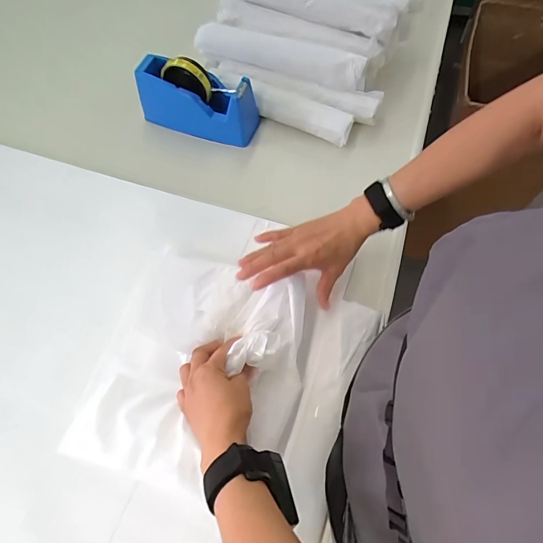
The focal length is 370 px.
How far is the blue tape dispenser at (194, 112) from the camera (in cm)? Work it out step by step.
Edges: (136, 86), (259, 118)
Physical span ≈ 20.6 cm
Span in pixels = √((259 - 136)² + (118 - 86)²) = 127 px
Depth = focal length · physical span / span in pixels = 370 · 20.6 / 127 = 60.0 cm
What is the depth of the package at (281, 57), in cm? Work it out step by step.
Edges: (196, 33), (365, 76)
Physical span ≈ 28.5 cm
Span in pixels = √((365 - 196)² + (76 - 33)²) = 174 px
Depth = focal length · physical span / span in pixels = 370 · 28.5 / 174 = 60.6 cm
